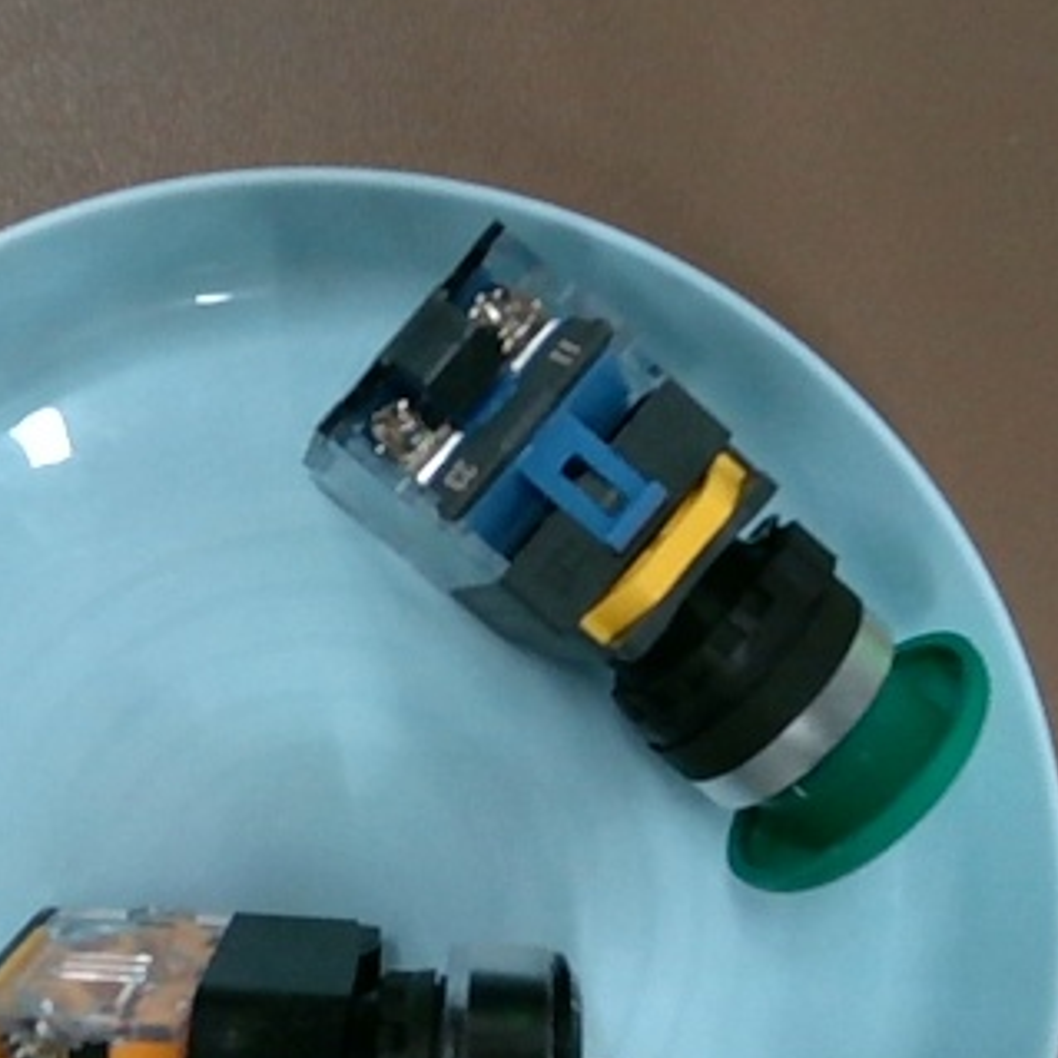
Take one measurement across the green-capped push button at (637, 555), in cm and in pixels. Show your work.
Real size: about 7.8 cm
Edge pixels: (397, 333), (921, 817)
Size in the image = sqrt((921 - 397)^2 + (817 - 333)^2) = 713 px
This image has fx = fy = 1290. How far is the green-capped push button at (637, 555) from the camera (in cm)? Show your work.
Depth = focal length * real size / size in the image = 1290 * 7.8 / 713 = 14.1 cm
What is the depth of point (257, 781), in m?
0.17
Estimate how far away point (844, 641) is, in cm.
13.9
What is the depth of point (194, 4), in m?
0.16
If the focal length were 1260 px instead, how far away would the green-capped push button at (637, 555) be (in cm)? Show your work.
Depth = focal length * real size / size in the image = 1260 * 7.8 / 713 = 13.8 cm
